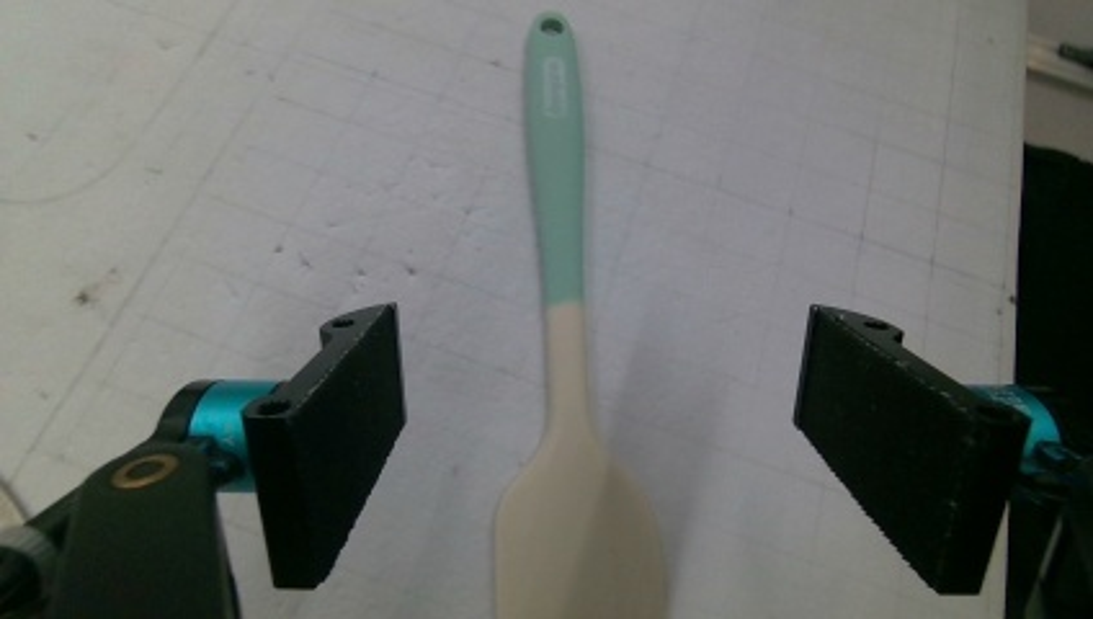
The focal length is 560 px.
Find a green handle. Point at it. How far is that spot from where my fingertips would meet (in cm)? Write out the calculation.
Where the fingertips would meet: pixel (594, 346), depth ≈ 11.4 cm
Green handle: pixel (555, 117), depth ≈ 18.0 cm
Ahead = object depth − fingertip depth = 18.0 − 11.4 = 6.6 cm
Right of the fingertips ≈ -0.7 cm
Down from the fingertips ≈ -6.9 cm
Straight-line distance = √(ahead² + right² + down²) = √(6.6² + (-0.7)² + (-6.9)²) = 9.6 cm
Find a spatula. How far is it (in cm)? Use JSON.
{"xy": [578, 537], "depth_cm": 14.2}
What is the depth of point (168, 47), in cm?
18.2
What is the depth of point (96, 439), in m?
0.14
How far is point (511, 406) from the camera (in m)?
0.15
